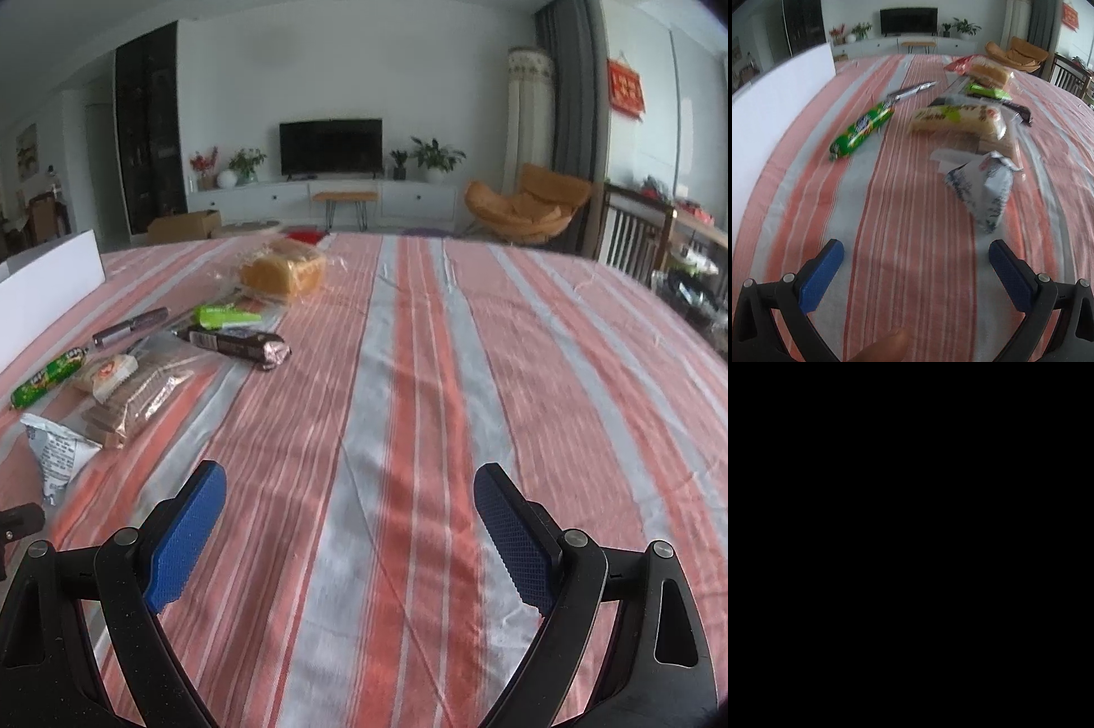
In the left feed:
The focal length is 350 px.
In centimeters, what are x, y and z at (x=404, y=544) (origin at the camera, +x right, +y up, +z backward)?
(2.0, -8.8, -15.3)

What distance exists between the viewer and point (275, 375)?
26.4 centimetres

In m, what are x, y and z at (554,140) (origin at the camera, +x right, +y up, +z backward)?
(1.499, 1.729, -1.961)

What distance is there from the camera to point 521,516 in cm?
7.9

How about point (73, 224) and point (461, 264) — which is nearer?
point (461, 264)

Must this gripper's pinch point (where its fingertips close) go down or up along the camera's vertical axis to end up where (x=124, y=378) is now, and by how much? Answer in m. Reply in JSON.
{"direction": "up", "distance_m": 0.030}

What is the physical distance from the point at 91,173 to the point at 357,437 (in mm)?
5062

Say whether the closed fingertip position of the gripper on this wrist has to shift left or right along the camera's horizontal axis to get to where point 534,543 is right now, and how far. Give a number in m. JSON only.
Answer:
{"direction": "right", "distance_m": 0.047}

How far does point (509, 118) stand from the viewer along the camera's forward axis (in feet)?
6.806

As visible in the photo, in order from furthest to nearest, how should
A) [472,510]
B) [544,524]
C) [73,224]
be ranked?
[73,224]
[472,510]
[544,524]

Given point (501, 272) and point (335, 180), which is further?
point (335, 180)

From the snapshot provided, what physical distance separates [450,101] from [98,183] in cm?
423.4

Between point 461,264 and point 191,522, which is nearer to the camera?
point 191,522

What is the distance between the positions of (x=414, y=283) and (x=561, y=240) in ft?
7.750

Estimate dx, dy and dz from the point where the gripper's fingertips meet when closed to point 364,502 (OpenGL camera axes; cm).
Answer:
(0.6, -3.4, -4.4)

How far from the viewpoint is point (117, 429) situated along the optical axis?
7.18 inches

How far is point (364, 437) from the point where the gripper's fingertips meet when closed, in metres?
0.083

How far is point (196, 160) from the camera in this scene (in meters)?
2.505

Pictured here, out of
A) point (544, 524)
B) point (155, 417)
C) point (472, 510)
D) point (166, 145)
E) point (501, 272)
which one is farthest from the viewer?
point (166, 145)

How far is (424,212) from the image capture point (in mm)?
2604

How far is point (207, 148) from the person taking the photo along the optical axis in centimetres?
249.3

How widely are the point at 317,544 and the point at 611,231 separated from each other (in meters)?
2.531

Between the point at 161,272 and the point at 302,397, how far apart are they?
0.404m

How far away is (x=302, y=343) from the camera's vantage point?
303mm

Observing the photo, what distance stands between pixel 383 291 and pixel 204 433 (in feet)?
0.859

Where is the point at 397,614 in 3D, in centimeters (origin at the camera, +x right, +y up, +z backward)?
(1.6, -10.9, -12.2)

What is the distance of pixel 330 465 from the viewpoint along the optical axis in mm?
193
